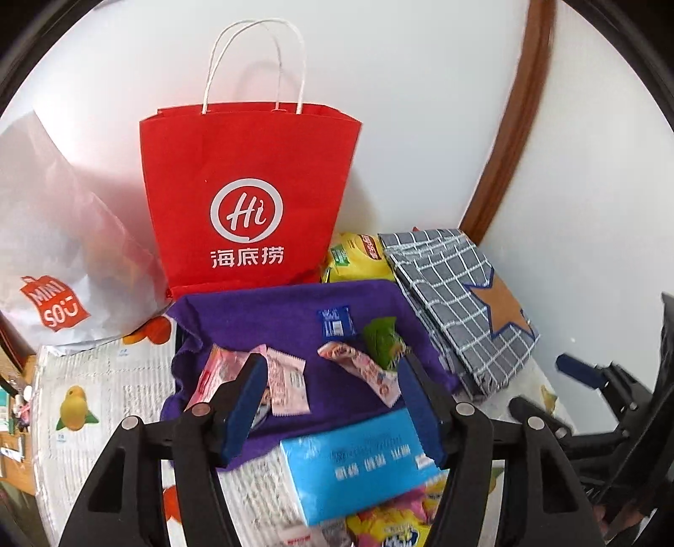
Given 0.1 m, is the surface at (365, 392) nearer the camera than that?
No.
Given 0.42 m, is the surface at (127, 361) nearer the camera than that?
Yes.
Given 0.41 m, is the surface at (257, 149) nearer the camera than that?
Yes.
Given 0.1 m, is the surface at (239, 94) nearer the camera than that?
No.
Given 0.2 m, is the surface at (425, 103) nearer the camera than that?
No.
